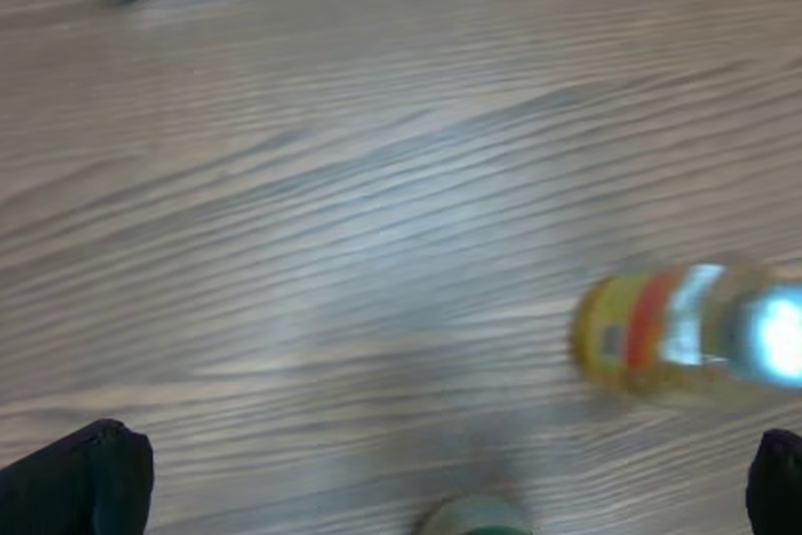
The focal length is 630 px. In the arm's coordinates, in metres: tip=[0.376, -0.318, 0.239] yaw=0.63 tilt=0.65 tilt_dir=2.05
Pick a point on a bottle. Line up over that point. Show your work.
Bottle: pixel (706, 330)
Going straight down, the gripper lands at: (387, 383)
Error right in the image ≈ 0.102 m
Error up in the image ≈ 0.025 m
Image right, in the arm's axes = (cos(yaw), sin(yaw)) = (cos(0.63), sin(0.63)) = (0.808, 0.589)
Image up, in the arm's axes = (-sin(yaw), cos(yaw)) = (-0.589, 0.808)
Move = error right × image right + error up × image up = 0.102 × (0.808, 0.589) + 0.025 × (-0.589, 0.808) = (0.068, 0.080) m
Goal = tip + move = (0.376, -0.318) + (0.068, 0.080) = (0.444, -0.238) m
Length of the move = √(0.068² + 0.080²) = 0.105 m
Already lined up (within 0.02 m)? 0.105 ≥ 0.02, so no
